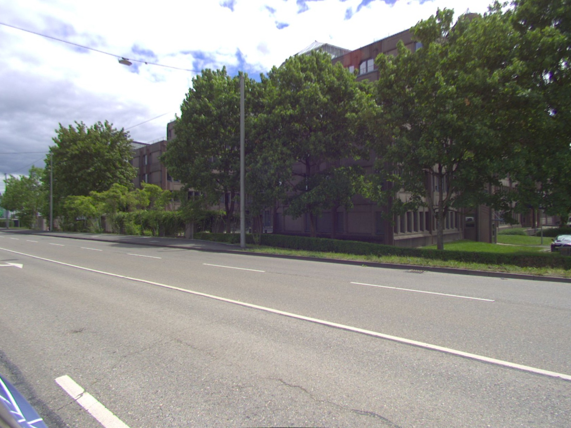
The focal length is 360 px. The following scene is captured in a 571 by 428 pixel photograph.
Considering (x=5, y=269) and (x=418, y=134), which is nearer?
(x=5, y=269)

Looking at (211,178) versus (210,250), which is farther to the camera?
(211,178)

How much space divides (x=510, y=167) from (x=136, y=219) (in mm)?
32206

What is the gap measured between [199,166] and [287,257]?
37.8 feet

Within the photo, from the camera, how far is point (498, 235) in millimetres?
43319

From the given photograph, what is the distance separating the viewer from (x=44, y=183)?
51151mm

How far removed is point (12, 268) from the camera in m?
11.5

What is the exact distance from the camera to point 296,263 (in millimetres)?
12898

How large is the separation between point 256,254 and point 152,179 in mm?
45749

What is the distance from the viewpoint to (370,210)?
28.4 meters

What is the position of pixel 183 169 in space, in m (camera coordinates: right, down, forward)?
(-6.98, -2.97, 24.59)

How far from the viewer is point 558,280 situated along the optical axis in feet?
28.0

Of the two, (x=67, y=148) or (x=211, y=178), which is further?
(x=67, y=148)

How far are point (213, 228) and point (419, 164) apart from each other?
1948cm

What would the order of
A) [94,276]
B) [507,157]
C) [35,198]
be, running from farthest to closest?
[35,198], [507,157], [94,276]

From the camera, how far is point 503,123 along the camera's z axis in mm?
15526

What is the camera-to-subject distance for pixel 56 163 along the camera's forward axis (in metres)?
47.9

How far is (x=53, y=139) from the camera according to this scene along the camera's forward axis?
48.6m

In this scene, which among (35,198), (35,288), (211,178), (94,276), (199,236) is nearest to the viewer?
(35,288)

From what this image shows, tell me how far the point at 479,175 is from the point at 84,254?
59.5 ft

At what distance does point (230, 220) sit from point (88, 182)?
27153mm

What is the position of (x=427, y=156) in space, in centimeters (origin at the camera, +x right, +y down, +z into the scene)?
(594, -236, 1485)

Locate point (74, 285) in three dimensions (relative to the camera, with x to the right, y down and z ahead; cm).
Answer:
(-486, 160, 825)
